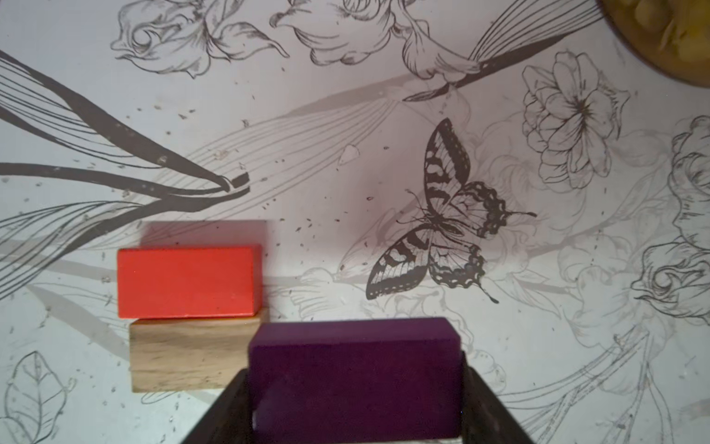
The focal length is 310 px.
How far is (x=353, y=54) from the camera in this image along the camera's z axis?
6.06 inches

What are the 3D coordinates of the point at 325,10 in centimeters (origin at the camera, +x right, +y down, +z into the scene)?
(-1.5, -9.8, 15.2)

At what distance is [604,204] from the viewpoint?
0.529ft

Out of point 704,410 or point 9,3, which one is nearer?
point 9,3

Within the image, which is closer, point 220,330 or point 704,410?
point 220,330

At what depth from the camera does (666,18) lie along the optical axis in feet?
0.473

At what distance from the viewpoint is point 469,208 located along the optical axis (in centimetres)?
15.9

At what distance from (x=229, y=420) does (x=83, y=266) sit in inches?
5.21

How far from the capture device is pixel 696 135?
161mm

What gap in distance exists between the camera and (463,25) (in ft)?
0.507

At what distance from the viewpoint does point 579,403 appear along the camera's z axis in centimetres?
16.6

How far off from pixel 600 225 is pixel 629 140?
0.142 feet

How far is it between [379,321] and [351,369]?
0.015 metres

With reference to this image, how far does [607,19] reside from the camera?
156mm

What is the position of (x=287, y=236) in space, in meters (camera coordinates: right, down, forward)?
(-0.034, 0.006, 0.157)

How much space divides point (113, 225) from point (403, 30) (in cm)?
17.0

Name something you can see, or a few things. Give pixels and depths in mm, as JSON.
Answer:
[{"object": "purple block", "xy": [351, 398], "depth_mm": 89}]
